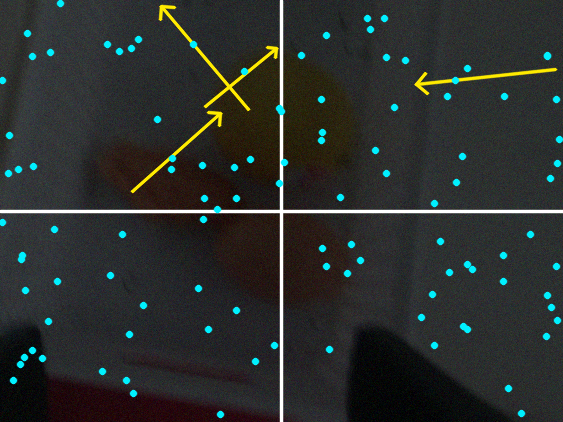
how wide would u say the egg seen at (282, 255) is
~4.0 cm
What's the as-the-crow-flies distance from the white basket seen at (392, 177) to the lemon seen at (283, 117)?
~5.0 cm
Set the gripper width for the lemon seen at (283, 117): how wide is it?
~6.1 cm
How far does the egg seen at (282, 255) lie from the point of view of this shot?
~25.3 cm
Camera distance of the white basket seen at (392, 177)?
~22.8 cm
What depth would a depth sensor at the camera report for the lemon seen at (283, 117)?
~24.6 cm
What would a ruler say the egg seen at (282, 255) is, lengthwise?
~5.7 cm
